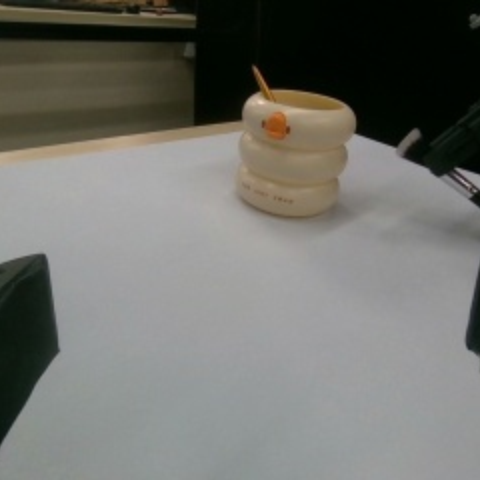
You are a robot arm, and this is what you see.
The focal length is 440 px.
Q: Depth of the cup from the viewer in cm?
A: 35.4
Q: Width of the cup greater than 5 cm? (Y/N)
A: Y
